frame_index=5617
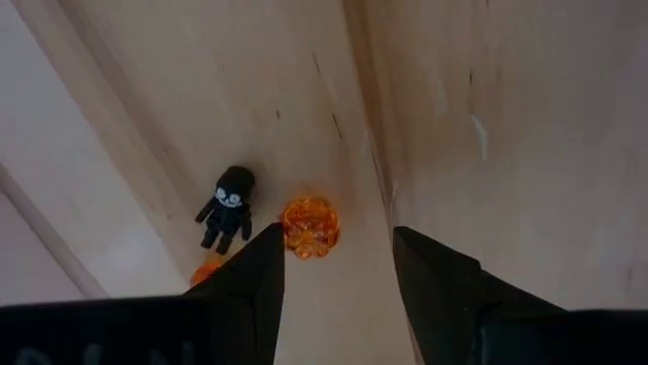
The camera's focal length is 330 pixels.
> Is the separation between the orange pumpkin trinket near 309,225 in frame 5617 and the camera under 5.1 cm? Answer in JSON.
{"result": false}
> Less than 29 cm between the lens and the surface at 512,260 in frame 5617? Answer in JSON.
{"result": true}
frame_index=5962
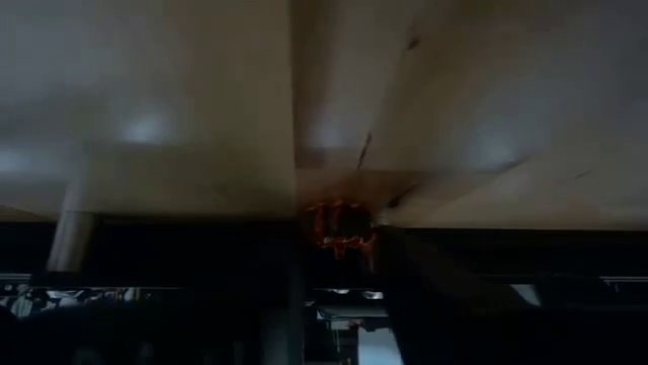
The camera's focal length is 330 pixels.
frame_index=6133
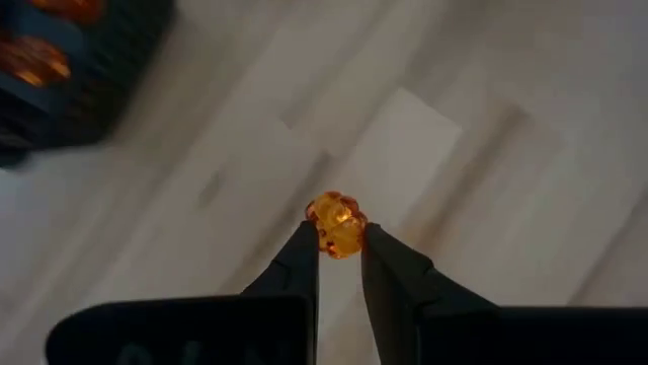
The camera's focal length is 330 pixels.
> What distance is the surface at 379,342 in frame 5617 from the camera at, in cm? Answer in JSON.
{"result_cm": 15.0}
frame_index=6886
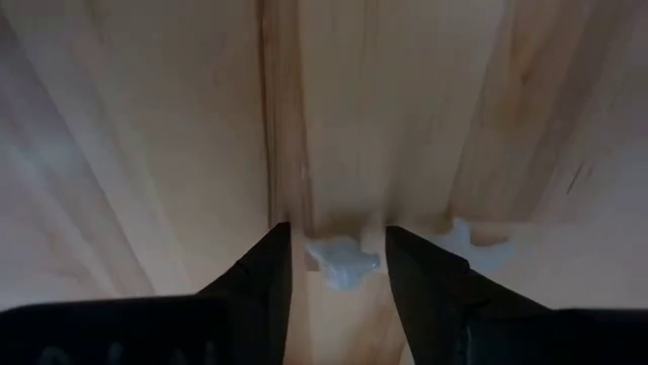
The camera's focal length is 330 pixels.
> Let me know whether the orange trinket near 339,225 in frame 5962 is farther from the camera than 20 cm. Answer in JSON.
{"result": false}
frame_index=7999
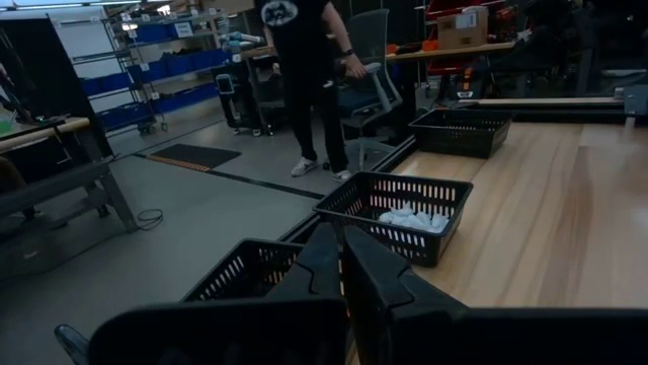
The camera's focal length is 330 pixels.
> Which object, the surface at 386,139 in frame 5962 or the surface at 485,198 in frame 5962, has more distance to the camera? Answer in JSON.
{"result": "surface at 485,198 in frame 5962"}
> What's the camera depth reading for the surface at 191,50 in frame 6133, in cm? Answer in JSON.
{"result_cm": 16.8}
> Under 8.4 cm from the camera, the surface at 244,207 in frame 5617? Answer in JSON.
{"result": false}
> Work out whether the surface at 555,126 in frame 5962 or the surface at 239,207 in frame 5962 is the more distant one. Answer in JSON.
{"result": "surface at 239,207 in frame 5962"}
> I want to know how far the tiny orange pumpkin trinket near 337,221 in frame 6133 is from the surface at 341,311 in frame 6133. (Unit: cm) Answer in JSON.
{"result_cm": 7.5}
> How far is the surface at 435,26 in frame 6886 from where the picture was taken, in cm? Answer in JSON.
{"result_cm": 6.9}
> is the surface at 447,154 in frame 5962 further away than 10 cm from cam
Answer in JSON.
{"result": false}
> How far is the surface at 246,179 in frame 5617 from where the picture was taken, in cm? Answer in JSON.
{"result_cm": 11.0}
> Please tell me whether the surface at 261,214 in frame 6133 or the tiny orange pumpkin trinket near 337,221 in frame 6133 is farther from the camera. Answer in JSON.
{"result": "surface at 261,214 in frame 6133"}
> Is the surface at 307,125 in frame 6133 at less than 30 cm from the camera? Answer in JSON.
{"result": true}
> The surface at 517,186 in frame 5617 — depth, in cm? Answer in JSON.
{"result_cm": 10.8}
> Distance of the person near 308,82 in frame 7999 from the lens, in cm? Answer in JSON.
{"result_cm": 206.2}
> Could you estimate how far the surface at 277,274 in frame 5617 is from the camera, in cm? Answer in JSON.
{"result_cm": 8.6}
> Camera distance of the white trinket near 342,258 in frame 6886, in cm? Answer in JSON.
{"result_cm": 10.8}
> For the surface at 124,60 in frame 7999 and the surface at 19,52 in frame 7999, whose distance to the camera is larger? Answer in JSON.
{"result": "surface at 124,60 in frame 7999"}
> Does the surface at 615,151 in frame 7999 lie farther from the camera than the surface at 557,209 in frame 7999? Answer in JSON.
{"result": true}
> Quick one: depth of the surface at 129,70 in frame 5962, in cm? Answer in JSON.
{"result_cm": 4.5}
